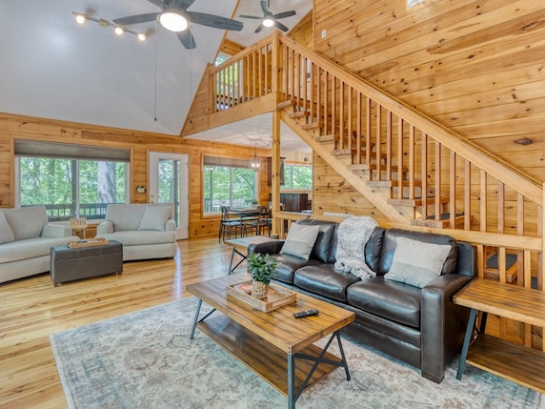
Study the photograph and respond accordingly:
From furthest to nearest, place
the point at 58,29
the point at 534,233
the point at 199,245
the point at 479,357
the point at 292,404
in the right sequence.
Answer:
the point at 199,245, the point at 58,29, the point at 534,233, the point at 479,357, the point at 292,404

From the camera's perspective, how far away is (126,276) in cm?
424

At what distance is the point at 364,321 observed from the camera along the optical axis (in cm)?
233

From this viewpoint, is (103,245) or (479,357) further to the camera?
(103,245)

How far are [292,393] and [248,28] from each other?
741 centimetres

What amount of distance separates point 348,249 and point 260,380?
1498 millimetres

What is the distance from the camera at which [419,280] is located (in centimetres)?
233

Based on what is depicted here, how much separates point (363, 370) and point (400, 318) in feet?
1.44

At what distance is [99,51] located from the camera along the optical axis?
479cm

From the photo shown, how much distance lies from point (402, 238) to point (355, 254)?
1.55 ft

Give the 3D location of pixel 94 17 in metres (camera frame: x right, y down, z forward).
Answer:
(-2.55, -2.68, 4.34)

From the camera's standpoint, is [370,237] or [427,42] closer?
[370,237]

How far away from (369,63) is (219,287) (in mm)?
3612

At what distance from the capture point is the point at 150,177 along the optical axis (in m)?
6.54

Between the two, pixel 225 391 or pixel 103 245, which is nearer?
pixel 225 391

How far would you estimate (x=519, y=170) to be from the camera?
2904 mm

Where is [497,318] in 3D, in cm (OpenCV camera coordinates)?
(187, 95, 252)

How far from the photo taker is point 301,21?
713 cm

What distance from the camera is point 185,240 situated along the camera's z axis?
6951 mm

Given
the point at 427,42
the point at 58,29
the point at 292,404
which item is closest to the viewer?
the point at 292,404

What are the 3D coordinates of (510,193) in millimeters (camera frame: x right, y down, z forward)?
(2325, -112, 2971)

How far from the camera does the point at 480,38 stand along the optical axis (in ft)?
10.3

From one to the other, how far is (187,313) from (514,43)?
411cm
